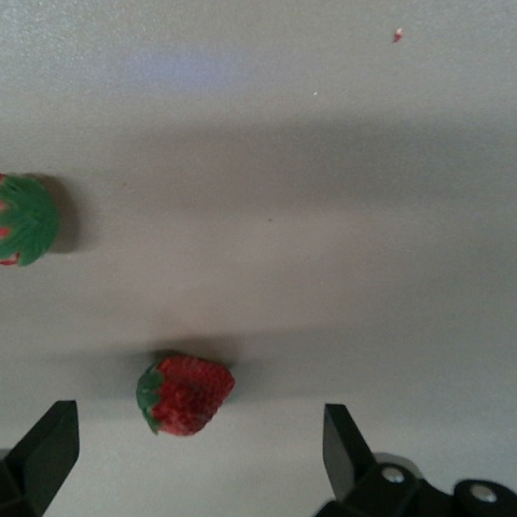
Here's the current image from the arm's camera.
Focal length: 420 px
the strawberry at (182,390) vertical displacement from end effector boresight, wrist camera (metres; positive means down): -0.009
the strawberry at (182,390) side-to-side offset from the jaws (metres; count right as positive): -0.009
